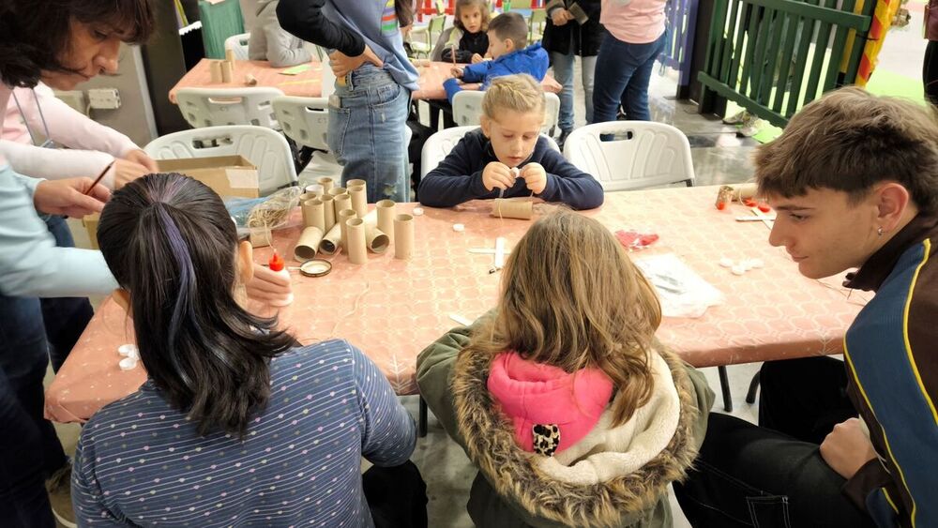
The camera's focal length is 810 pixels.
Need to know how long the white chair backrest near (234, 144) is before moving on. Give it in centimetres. Roughly 40 cm.
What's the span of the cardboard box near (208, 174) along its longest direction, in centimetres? Around 38 cm long.
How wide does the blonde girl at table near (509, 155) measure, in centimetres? Approximately 39 cm.
